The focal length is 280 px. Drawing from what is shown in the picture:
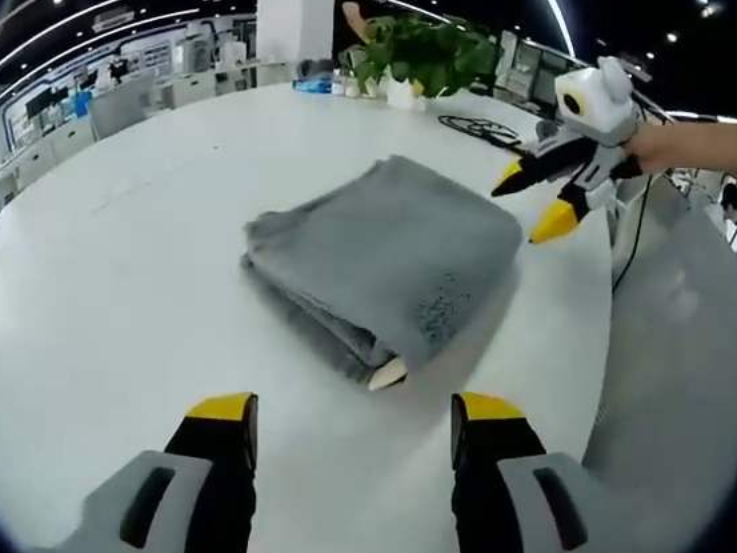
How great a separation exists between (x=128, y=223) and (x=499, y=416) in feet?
1.255

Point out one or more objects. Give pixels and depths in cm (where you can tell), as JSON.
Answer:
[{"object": "coiled black cable", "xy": [483, 128]}, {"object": "person", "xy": [355, 11]}, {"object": "grey towel", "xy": [381, 253], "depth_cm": 18.4}, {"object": "white table", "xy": [109, 277]}, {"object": "potted green plant", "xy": [420, 57], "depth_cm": 51.9}]

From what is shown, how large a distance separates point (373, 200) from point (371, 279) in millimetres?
94

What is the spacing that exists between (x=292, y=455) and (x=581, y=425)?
195 millimetres

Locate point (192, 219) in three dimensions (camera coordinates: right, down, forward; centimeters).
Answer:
(-18.6, -5.9, 25.3)

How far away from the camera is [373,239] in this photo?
0.196m

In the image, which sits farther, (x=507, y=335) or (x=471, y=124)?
(x=471, y=124)

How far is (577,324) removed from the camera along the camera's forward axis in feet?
0.678

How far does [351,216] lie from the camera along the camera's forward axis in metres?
0.217

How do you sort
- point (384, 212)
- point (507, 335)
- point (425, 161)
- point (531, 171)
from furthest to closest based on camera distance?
point (425, 161) → point (531, 171) → point (384, 212) → point (507, 335)

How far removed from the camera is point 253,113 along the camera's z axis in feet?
1.812

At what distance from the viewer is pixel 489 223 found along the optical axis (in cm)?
21.7

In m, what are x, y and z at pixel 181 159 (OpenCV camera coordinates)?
(-0.307, -0.191, 0.361)

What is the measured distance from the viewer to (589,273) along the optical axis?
26.3 centimetres

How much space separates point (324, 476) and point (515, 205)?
0.377m

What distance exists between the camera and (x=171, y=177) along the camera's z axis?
1.033 ft

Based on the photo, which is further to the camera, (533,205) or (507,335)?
(533,205)

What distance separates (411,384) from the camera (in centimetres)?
16.0
